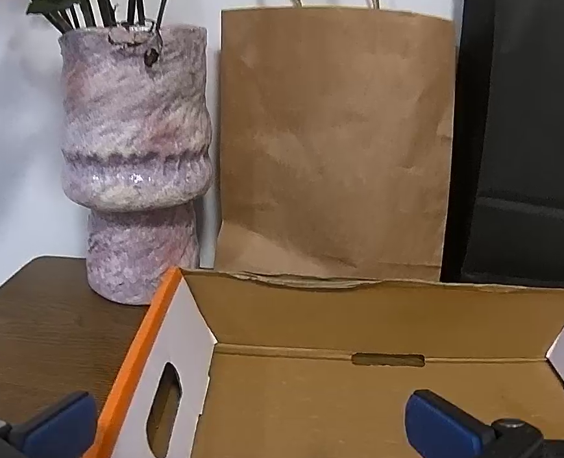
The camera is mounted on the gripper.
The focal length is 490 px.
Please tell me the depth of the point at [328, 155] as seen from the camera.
~0.406 metres
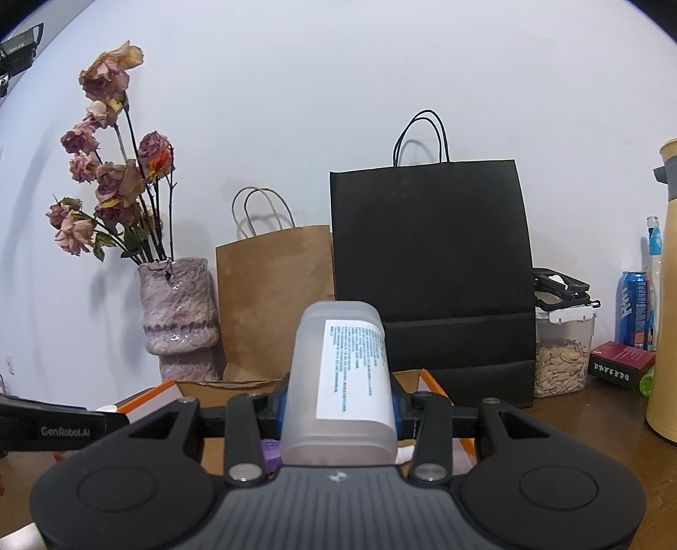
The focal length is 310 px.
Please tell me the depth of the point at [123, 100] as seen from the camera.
~0.274 metres
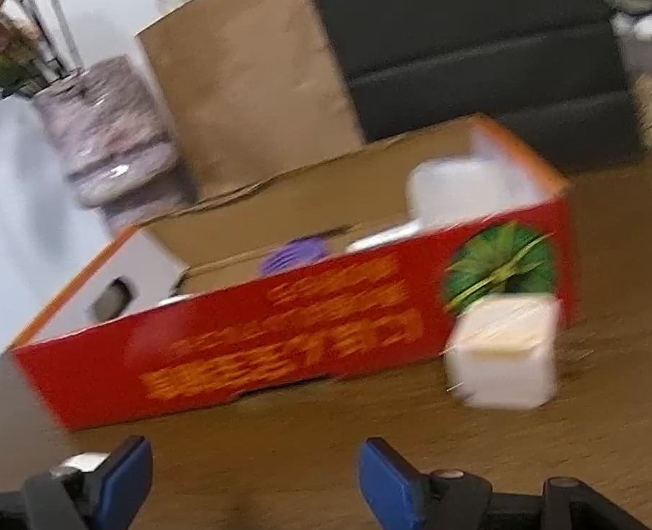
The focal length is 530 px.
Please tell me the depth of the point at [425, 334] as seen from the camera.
~0.262 metres
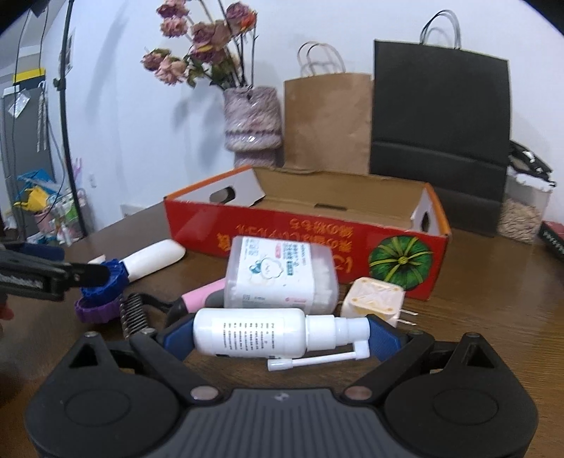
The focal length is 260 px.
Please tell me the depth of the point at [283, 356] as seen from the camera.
~0.118 metres
